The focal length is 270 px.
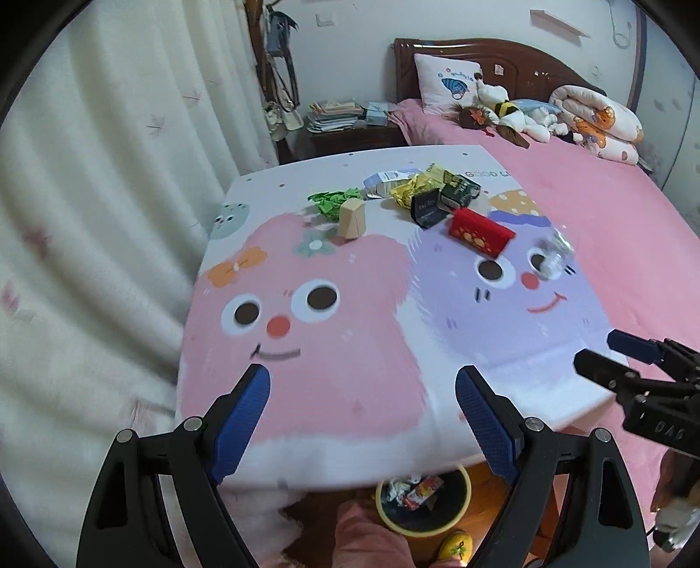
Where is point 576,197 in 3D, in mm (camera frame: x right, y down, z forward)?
(764, -349, 684)

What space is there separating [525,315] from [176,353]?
0.52 meters

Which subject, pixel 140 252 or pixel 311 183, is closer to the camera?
pixel 140 252

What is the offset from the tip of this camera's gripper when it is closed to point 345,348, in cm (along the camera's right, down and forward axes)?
(-1.8, 2.9, 19.0)

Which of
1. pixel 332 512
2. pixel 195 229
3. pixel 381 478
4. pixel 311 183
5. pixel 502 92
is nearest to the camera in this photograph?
pixel 381 478

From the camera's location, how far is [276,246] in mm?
434

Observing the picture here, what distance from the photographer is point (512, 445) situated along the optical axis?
0.06 metres

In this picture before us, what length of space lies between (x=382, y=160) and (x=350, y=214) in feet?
0.92

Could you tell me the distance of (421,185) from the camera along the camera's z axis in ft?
1.38

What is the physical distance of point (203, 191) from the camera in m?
0.49

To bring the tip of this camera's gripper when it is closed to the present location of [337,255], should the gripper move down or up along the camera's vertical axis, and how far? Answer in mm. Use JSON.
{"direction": "up", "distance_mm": 96}

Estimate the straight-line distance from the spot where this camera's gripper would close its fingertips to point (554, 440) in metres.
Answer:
0.09

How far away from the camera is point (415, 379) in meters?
0.29

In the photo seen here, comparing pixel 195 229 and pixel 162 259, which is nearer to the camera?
pixel 162 259

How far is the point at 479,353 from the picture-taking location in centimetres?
29.8

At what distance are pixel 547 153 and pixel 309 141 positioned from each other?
124.6 cm

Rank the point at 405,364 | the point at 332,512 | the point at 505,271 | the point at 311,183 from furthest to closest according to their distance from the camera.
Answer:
the point at 332,512 → the point at 311,183 → the point at 505,271 → the point at 405,364

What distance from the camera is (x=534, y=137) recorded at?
938 mm

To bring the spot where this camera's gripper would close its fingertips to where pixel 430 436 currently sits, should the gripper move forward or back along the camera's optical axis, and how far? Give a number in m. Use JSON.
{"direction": "forward", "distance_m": 0.122}

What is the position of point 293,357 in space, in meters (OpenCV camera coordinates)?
(-0.084, 0.076, 0.321)

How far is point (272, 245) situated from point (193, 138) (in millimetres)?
330

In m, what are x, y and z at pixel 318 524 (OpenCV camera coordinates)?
(-0.134, 0.724, 0.616)

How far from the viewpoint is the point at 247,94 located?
782 millimetres

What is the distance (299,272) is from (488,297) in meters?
0.28

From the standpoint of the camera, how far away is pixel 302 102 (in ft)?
4.01

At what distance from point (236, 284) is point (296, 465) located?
0.927 feet
